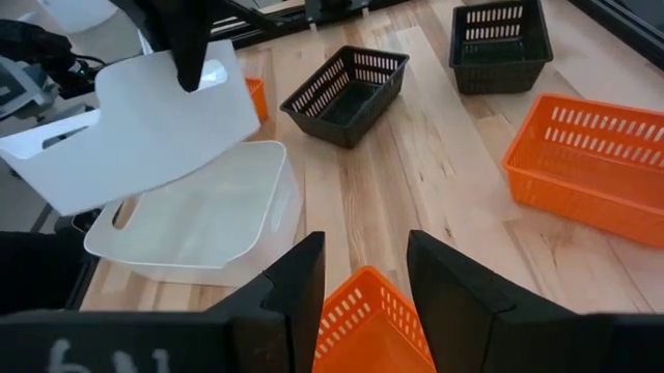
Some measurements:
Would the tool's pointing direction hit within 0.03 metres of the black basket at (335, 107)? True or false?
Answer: true
